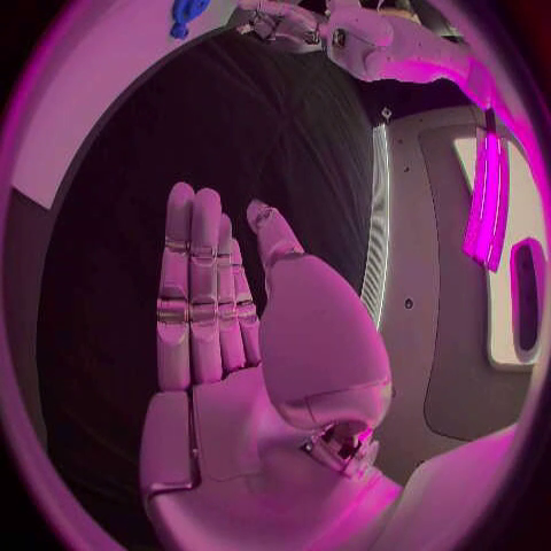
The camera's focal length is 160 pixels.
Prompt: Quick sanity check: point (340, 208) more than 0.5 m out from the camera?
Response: Yes.

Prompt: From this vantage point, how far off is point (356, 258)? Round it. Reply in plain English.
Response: It's roughly 1.19 m from the lens.

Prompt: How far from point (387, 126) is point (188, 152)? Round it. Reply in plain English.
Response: approx 2.75 m

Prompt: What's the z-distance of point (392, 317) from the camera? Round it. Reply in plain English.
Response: Depth: 1.29 m.

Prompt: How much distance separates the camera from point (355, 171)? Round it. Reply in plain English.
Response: That's 1.15 m.

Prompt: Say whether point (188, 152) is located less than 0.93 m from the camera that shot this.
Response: Yes.

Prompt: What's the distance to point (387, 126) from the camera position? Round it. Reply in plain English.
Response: Point (387, 126) sits about 1.53 m away.

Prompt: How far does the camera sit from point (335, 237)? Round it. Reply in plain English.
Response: Somewhere near 0.97 m.

